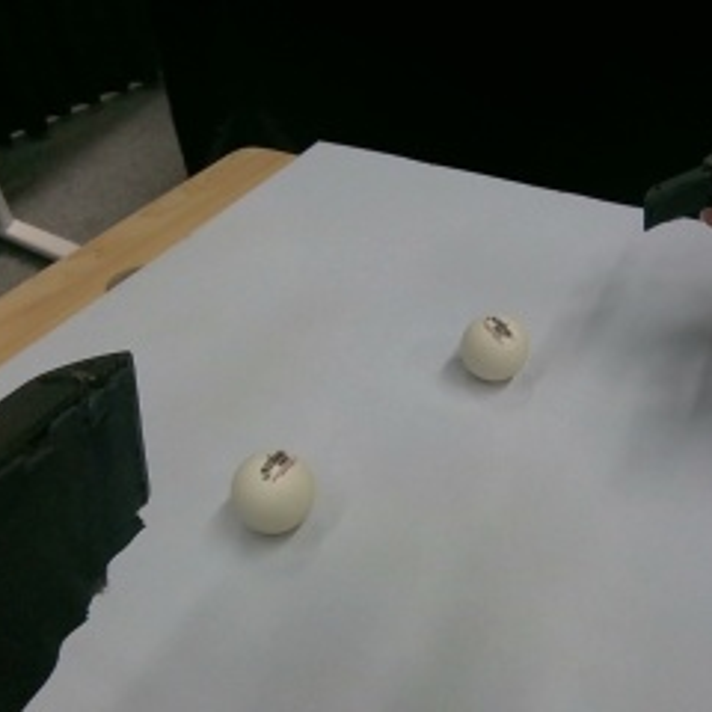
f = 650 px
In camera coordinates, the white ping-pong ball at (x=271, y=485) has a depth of 11.7 inches.
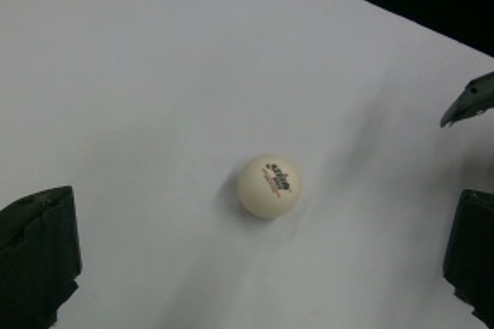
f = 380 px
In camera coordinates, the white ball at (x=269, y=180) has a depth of 8.6 inches.
